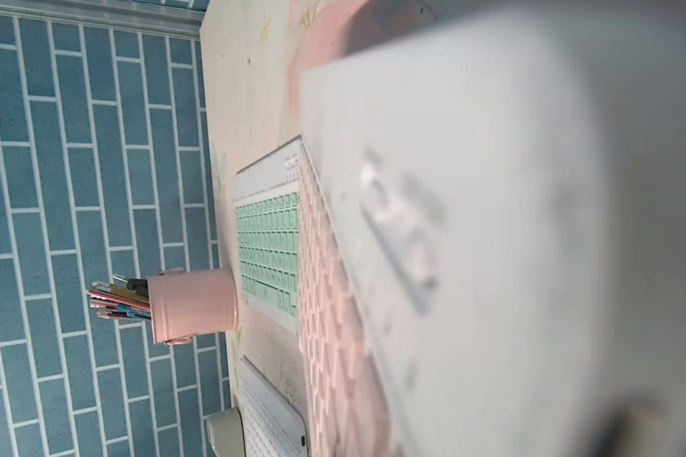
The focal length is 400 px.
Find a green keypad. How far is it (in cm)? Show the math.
Position in the image: (266, 219)
Edge pixels: (267, 199), (267, 301)
Size in pixels = 301 - 199 = 102 px
True size ≈ 9.8 cm
Depth = focal length × true size / size in pixels = 400 × 9.8 / 102 = 38.4 cm
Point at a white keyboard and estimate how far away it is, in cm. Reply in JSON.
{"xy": [273, 424], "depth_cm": 45.4}
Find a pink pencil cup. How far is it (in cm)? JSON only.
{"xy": [190, 298], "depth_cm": 54.9}
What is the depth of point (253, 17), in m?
0.380
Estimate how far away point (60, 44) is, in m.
0.592
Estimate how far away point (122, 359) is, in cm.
68.5
